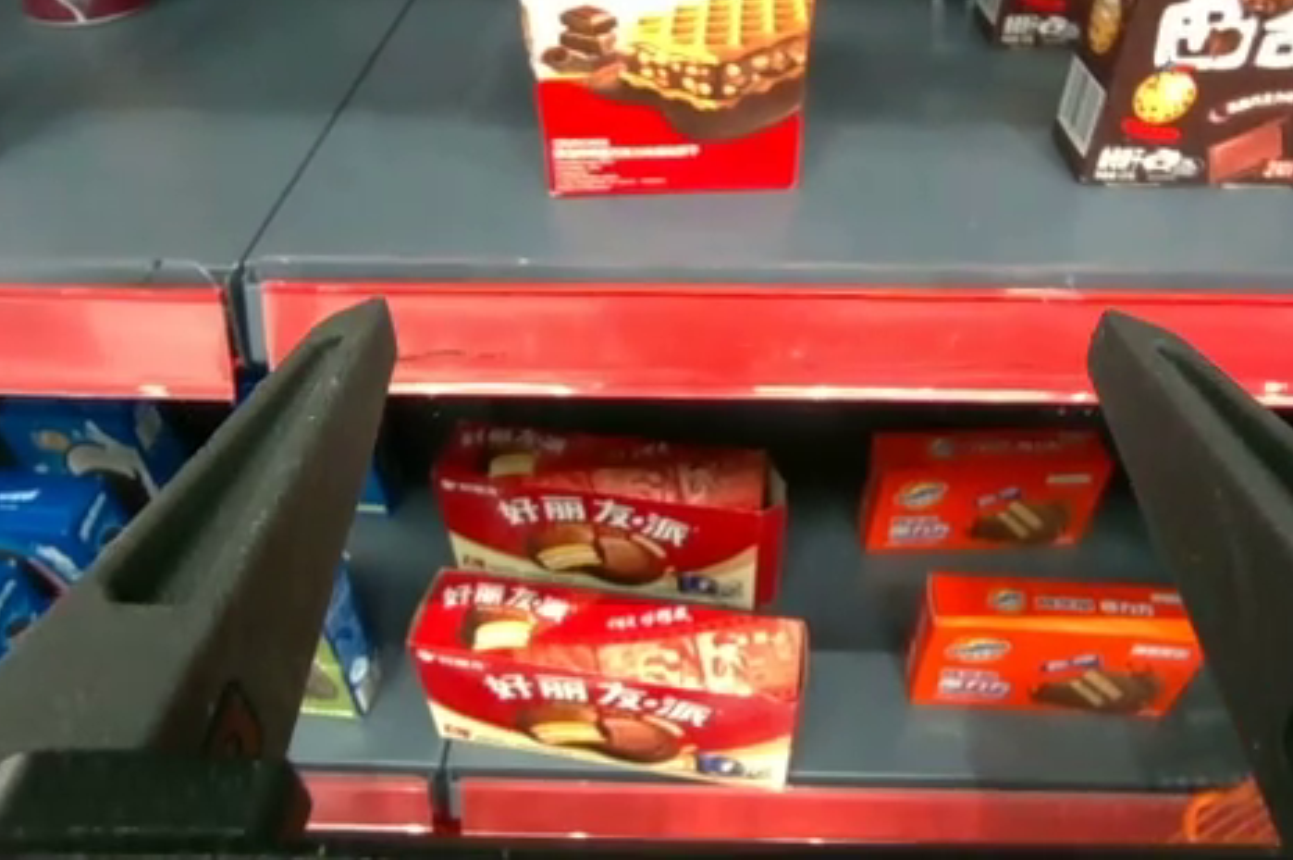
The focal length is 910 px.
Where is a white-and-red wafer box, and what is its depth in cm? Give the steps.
Location: (664, 23)
Edges: (525, 29), (811, 29)
Apparent size = 811 - 525 = 286 px
Actual size: about 9.5 cm
Distance = focal length * actual size / apparent size = 910 * 9.5 / 286 = 30.2 cm
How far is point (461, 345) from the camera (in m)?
0.308
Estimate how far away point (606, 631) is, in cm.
52.0
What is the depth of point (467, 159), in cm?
35.9
